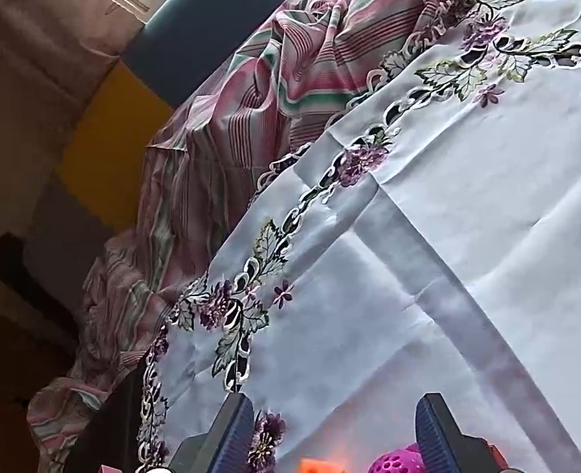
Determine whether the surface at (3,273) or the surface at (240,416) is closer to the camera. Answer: The surface at (240,416) sits closer.
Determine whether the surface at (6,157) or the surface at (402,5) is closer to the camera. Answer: The surface at (402,5) sits closer.
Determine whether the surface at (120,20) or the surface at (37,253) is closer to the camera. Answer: The surface at (120,20) sits closer.
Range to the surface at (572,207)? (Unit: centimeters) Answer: Approximately 19.7cm.
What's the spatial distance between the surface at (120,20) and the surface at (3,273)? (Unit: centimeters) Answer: roughly 97.1cm
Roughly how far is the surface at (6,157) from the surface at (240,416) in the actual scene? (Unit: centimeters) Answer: About 145.4cm, straight-line.
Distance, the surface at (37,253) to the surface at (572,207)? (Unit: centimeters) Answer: Straight line: 134.9cm.
